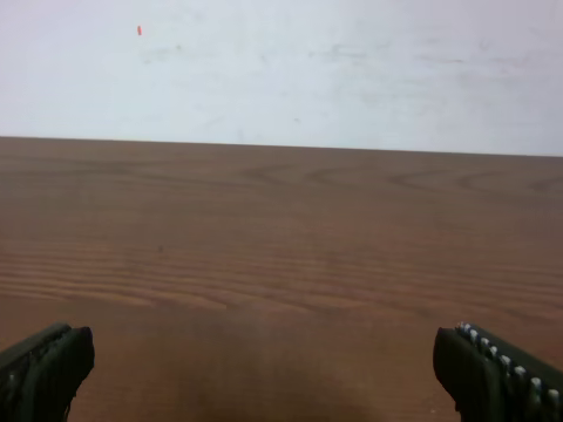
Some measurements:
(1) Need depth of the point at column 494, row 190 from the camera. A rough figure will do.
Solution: Estimated at 52 cm.
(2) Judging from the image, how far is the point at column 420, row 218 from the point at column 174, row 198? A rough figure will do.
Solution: Close to 30 cm.
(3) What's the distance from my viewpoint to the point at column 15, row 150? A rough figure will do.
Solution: 57 cm, roughly.
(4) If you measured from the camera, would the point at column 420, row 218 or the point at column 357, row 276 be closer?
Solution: Closer: the point at column 357, row 276
